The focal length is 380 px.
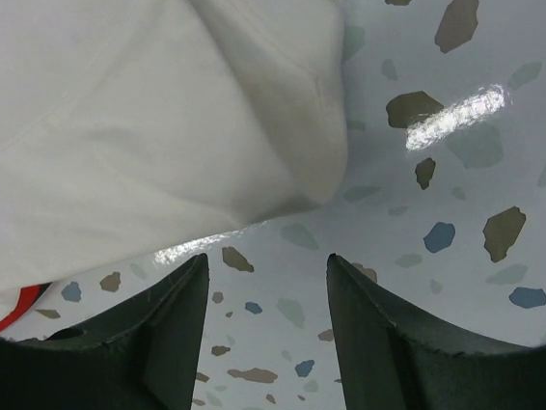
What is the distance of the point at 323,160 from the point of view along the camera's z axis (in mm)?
161

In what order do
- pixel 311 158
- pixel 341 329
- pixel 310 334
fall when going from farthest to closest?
1. pixel 310 334
2. pixel 311 158
3. pixel 341 329

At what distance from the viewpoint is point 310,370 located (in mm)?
217

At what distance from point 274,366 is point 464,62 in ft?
0.597

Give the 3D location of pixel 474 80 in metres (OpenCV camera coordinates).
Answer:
(0.075, -0.047, 0.143)

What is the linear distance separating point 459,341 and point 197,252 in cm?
15.1

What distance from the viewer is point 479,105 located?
5.74 inches

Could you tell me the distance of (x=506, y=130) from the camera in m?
0.147

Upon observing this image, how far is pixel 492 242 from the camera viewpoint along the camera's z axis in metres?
0.165

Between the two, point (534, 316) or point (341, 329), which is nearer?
point (341, 329)

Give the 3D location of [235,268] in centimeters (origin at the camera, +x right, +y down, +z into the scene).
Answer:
(-2.0, 3.4, 19.9)

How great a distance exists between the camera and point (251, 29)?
0.152 meters

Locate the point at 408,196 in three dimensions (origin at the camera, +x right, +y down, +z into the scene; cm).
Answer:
(5.9, -0.4, 16.5)

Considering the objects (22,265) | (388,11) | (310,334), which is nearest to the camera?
(388,11)

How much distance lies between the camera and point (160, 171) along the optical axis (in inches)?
7.27

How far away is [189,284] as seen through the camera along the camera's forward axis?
0.372 ft

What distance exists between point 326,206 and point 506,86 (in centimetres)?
8.4

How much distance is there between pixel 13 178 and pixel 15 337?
128mm

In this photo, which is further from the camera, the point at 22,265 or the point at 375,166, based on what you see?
the point at 22,265

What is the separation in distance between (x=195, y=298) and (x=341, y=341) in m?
0.049

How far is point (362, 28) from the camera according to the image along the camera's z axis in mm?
144

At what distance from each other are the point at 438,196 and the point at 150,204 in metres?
0.137

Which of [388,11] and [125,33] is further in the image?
[125,33]
